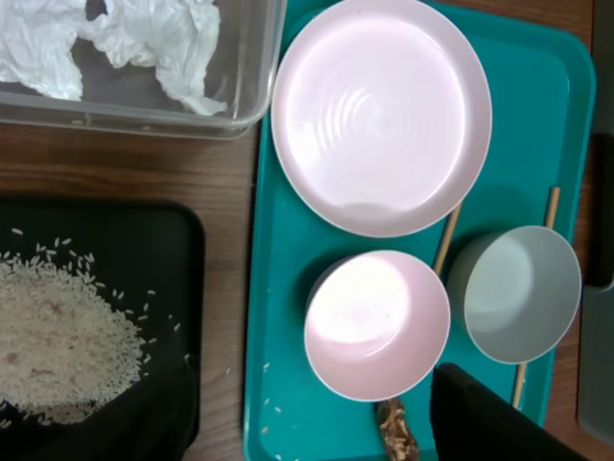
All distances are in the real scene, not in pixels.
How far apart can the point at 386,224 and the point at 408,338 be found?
0.333 ft

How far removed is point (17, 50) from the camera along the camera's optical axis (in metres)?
0.260

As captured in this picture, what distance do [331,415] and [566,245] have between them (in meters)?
0.251

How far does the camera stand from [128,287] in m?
0.314

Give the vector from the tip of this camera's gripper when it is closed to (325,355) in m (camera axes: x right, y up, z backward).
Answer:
(0.015, -0.069, -0.248)

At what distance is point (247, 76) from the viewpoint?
30.8cm

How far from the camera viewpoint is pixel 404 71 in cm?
33.9

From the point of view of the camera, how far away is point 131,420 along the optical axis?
0.065m

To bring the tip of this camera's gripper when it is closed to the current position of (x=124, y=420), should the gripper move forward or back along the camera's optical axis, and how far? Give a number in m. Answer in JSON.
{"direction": "back", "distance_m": 0.031}

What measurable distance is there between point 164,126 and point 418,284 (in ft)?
0.770

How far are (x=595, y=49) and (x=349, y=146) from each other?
268 mm

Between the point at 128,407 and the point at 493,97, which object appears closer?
the point at 128,407

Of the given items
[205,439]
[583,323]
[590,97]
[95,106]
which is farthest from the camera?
[583,323]

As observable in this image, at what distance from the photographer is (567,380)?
0.435 metres

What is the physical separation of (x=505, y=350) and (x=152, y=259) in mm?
310

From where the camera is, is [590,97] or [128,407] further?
[590,97]

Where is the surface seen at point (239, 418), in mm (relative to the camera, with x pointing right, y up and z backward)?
(-57, -159, -353)

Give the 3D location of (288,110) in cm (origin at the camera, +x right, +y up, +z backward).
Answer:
(-1.4, 9.1, -31.7)

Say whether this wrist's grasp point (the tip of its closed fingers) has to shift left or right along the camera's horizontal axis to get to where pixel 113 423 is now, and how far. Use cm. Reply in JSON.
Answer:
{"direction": "left", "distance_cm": 3.1}

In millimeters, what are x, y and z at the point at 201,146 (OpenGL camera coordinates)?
(-80, 63, -317)

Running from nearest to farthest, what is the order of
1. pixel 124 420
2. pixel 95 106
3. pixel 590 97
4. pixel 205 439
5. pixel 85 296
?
pixel 124 420, pixel 95 106, pixel 85 296, pixel 205 439, pixel 590 97

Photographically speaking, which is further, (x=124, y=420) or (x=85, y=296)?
(x=85, y=296)

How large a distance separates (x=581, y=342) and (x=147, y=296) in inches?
16.99

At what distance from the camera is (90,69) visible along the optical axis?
289 mm

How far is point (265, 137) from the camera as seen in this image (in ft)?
1.023

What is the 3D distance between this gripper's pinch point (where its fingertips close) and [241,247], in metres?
0.245

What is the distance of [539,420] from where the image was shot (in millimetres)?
409
